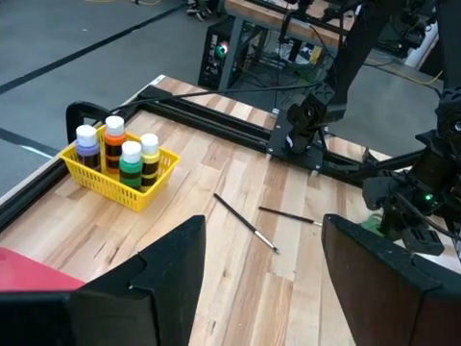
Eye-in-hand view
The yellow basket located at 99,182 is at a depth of 47.3 cm.
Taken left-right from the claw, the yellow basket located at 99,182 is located 22.8 cm left.
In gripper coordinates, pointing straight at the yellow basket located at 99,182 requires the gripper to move down.
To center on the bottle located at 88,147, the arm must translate left.
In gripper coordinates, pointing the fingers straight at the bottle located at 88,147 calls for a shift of 23.8 cm left and 6.2 cm down.
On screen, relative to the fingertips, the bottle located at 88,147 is higher.
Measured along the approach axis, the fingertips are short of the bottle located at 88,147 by 34.9 cm.
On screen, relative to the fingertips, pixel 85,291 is lower.
